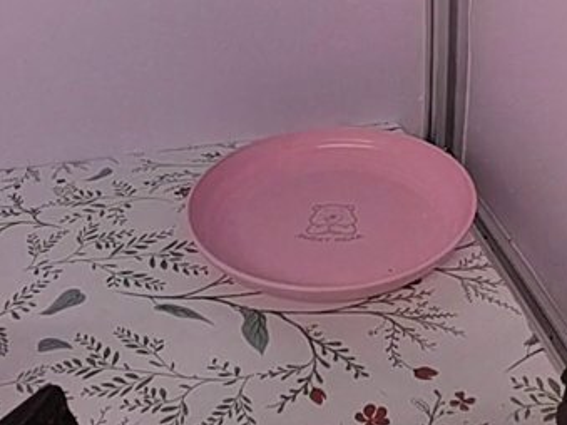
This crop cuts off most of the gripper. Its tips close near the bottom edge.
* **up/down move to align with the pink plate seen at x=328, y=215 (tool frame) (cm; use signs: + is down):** 13.8
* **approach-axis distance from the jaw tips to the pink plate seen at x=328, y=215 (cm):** 27.5
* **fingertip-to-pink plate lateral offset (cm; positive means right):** 1.4
